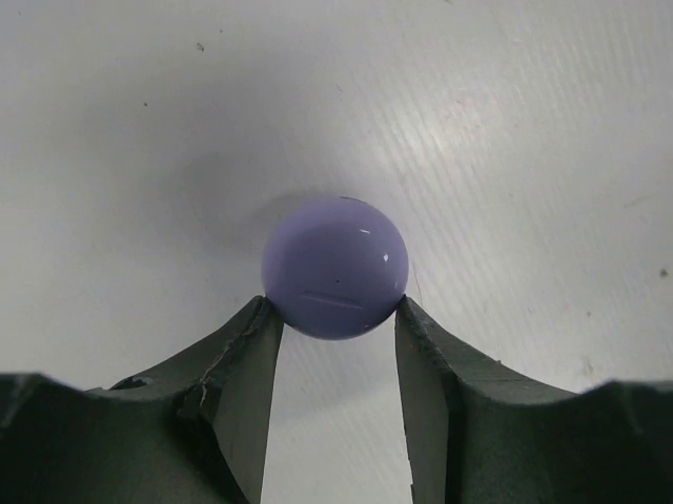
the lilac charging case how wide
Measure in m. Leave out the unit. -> 0.05
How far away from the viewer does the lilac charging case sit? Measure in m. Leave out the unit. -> 0.13
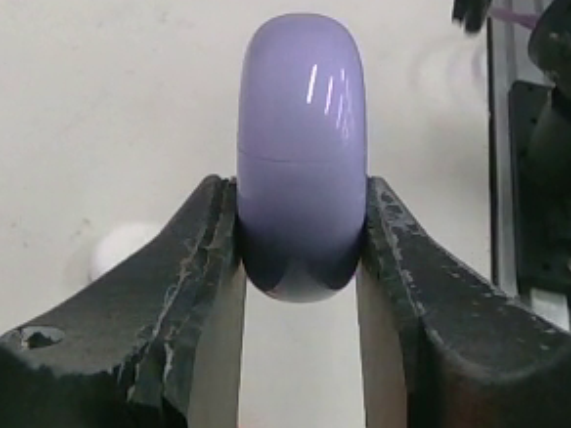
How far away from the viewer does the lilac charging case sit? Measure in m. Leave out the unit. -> 0.11
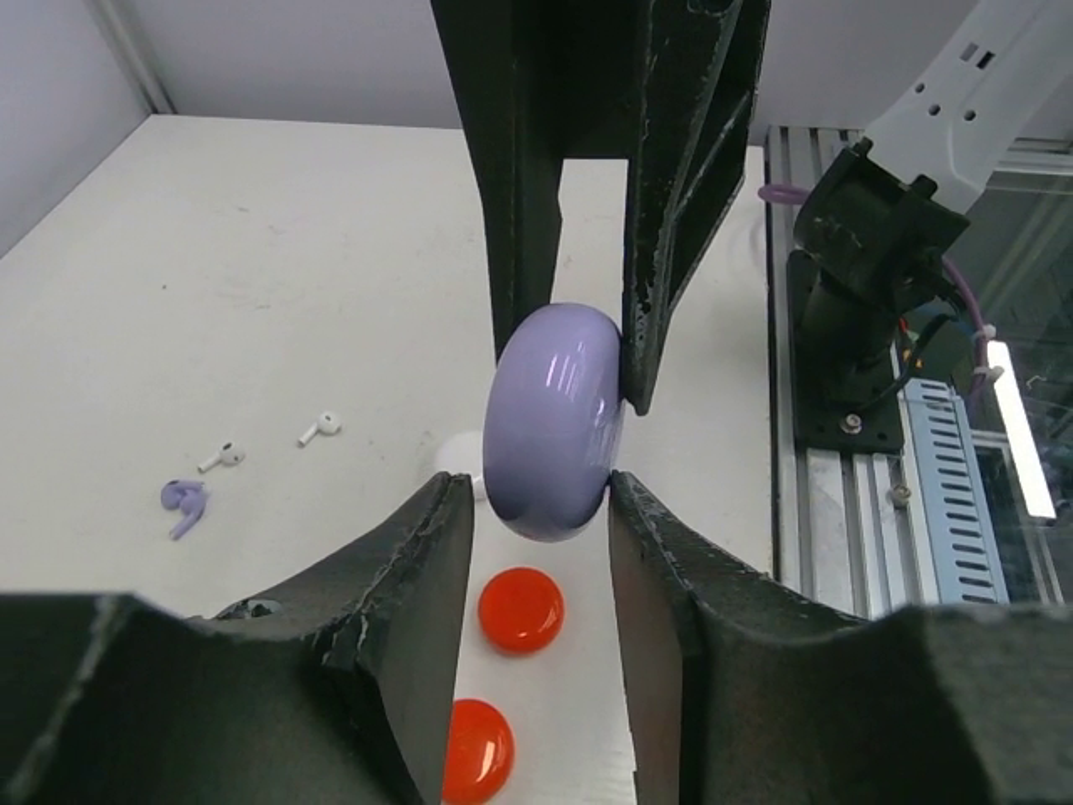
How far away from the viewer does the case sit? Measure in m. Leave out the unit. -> 0.12
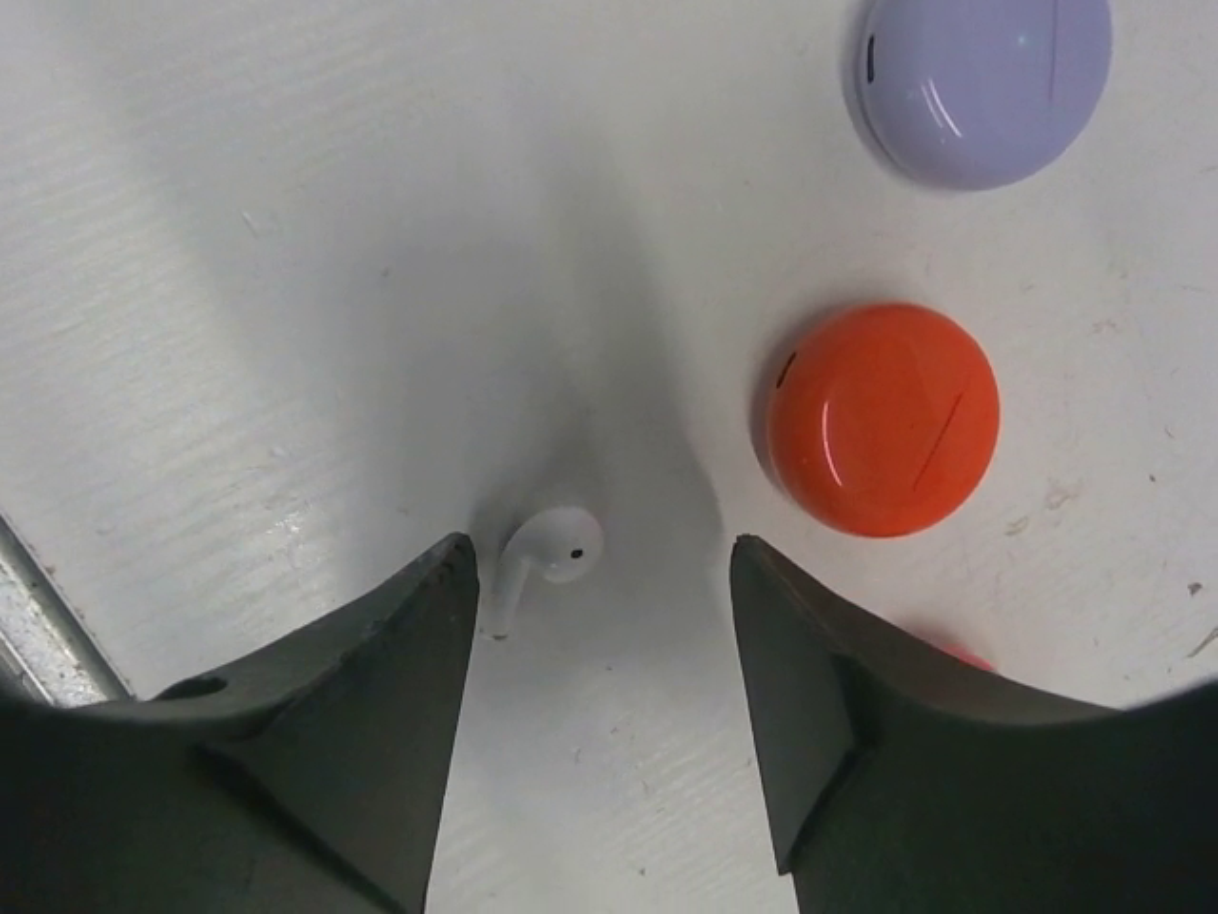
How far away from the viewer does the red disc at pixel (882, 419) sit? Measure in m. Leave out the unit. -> 0.15
